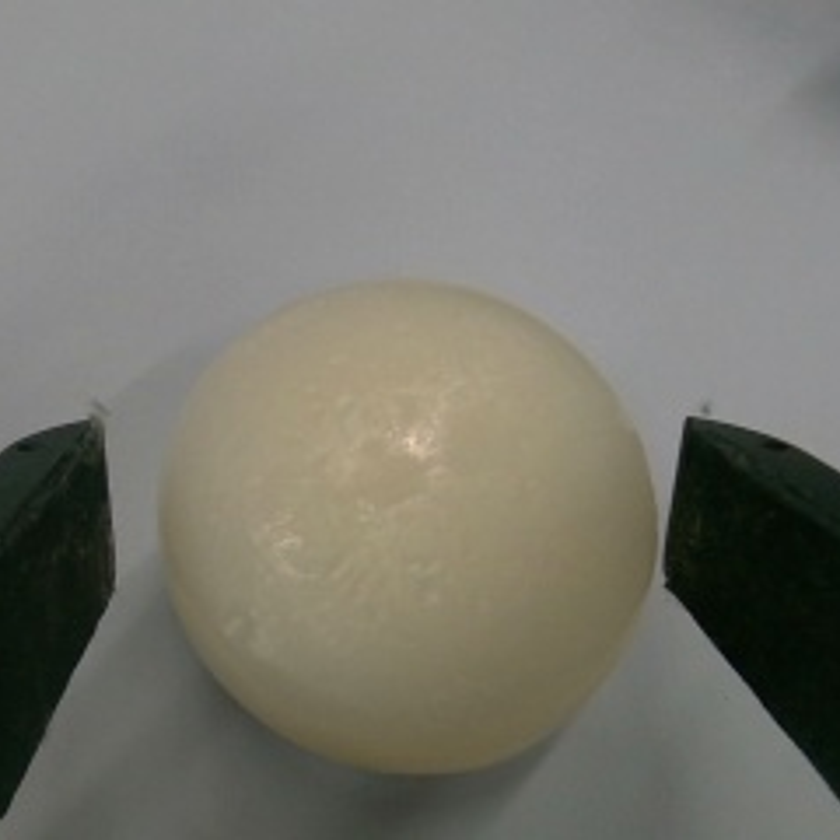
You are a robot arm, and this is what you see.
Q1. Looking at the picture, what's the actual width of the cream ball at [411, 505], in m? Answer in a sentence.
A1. The width across the cream ball at [411, 505] works out to 0.064 m.

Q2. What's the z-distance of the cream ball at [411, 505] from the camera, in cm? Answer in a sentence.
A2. The cream ball at [411, 505] has a depth from the camera of 8.9 cm.

